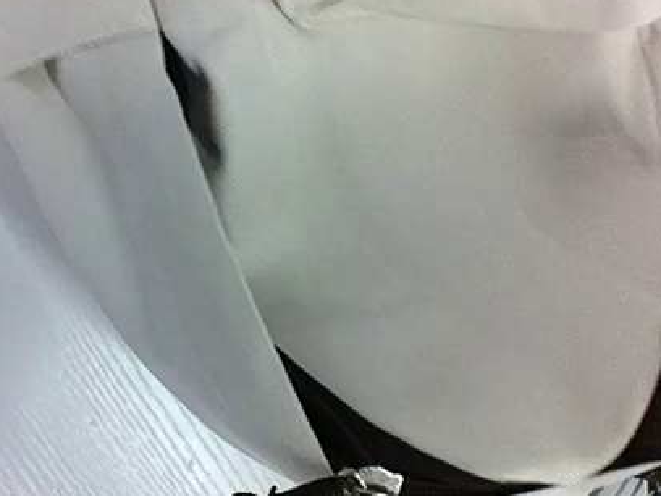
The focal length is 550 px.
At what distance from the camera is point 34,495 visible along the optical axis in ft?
0.550

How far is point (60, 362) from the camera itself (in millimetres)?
176

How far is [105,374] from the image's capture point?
0.608ft

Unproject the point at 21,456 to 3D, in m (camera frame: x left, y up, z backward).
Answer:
(0.109, -0.077, -0.166)

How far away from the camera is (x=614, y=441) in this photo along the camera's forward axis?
15.1 cm

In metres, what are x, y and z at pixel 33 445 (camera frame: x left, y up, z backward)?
(0.105, -0.072, -0.169)

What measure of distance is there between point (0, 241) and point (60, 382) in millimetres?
54

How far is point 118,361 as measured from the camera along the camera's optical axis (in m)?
0.188

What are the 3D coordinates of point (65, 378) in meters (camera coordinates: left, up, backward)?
(0.093, -0.048, -0.177)

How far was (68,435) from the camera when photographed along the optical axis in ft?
0.579

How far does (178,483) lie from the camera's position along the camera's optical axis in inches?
7.87

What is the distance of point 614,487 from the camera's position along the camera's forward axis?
39.2 cm

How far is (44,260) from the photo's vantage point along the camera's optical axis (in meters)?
0.173
